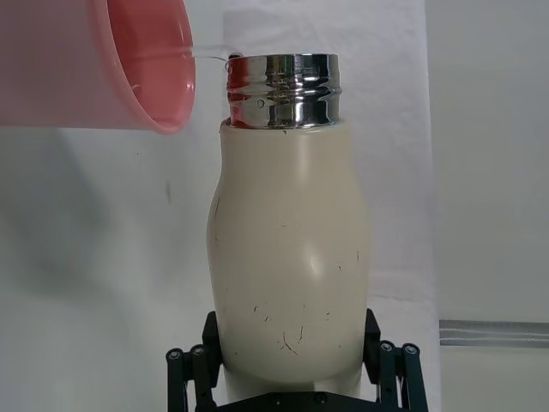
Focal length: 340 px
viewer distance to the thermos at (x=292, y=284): 11.9 centimetres
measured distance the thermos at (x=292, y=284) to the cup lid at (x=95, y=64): 9.2 centimetres
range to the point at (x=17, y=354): 15.3 centimetres
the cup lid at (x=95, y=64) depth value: 9.8 centimetres
